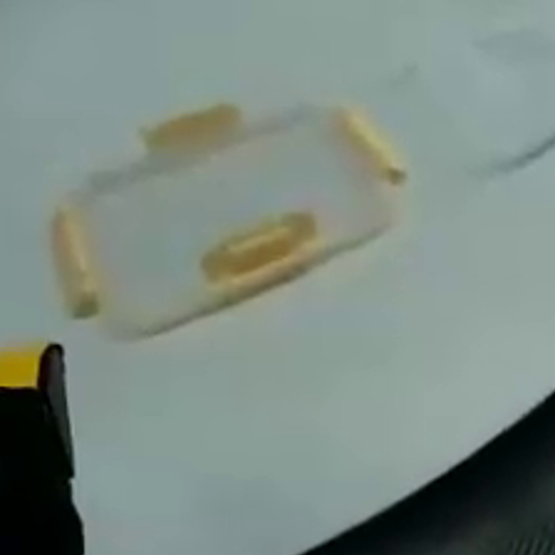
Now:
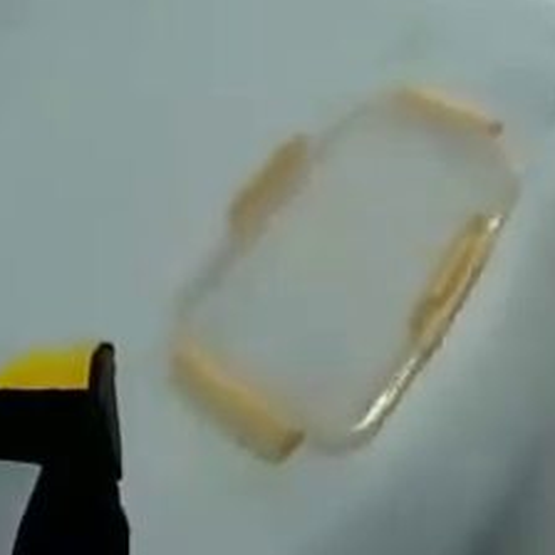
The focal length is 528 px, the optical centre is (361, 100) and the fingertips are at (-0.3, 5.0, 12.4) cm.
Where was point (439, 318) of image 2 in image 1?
[239, 281]
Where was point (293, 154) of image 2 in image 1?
[218, 119]
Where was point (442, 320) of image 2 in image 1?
[243, 285]
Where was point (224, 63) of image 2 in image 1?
[237, 42]
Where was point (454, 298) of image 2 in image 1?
[260, 275]
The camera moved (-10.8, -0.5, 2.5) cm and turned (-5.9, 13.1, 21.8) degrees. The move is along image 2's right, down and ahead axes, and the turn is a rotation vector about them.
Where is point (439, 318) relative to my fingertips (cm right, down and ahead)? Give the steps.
Match in image 1: (239, 281)
Lens distortion: noticeable, but triangulation still works here
Corrected for the turn = (239, 281) rotated by (5.9, -13.1, -21.8) degrees = (183, 289)
Disparity in x = 183 − 439 = -256 px
Pixels from centre = 183 − 361 = -178 px
Depth = (focal length × move right − pixels from centre × move ahead) / disparity = (528 × (-10.8) − (-178) × 2.5) / (-256) = (-5702.4 − (-445)) / (-256) = -5257.4 / (-256) = 20.5 cm
Right of the camera ≈ 3.3 cm
Down from the camera ≈ 9.1 cm
From the fingertips = (right, down, depth) − fingertips = (3.3, 9.1, 20.5) − (-0.3, 5.0, 12.4) = (3.6, 4.1, 8.1) cm
Between the fingers? no
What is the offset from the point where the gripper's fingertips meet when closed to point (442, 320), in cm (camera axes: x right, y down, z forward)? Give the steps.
Match in image 1: (243, 285)
Lens distortion: noticeable, but triangulation still works here
Corrected for the turn = (243, 285) rotated by (5.9, -13.1, -21.8) degrees = (189, 291)
Disparity in x = 189 − 442 = -253 px
Pixels from centre = 189 − 361 = -172 px
Depth = (focal length × move right − pixels from centre × move ahead) / disparity = (528 × (-10.8) − (-172) × 2.5) / (-253) = (-5702.4 − (-430)) / (-253) = -5272.4 / (-253) = 20.8 cm
Right of the camera ≈ 3.4 cm
Down from the camera ≈ 9.3 cm
From the fingertips = (right, down, depth) − fingertips = (3.4, 9.3, 20.8) − (-0.3, 5.0, 12.4) = (3.7, 4.3, 8.4) cm
Between the fingers? no
